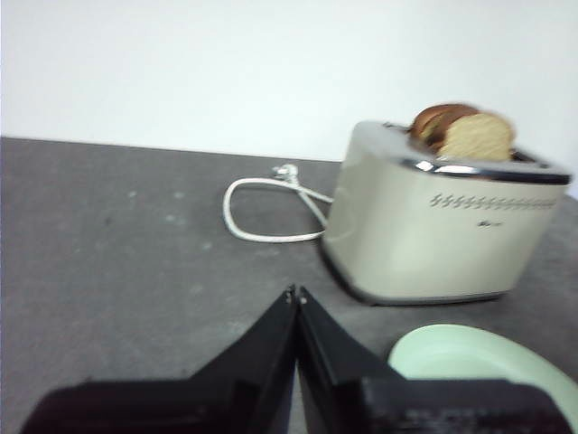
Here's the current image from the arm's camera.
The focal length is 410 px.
> How much more must the gripper move forward for its fingers to be level with the plate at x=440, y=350? Round it. Spell it out.
twenty-three centimetres
> How far does the toaster sit to either side of the jaws? Round it. Spell it out.
thirteen centimetres right
> Is the gripper going to be short of the toaster even after moving 10 centimetres in the direction it points?
yes
> Please tell me how far I should go up or down in the tool frame to center on the plate. Round it. Spell it out.
twenty centimetres down
> Looking at the image, how far left or right of the fingertips is the plate? Round it. Spell it out.
fifteen centimetres right
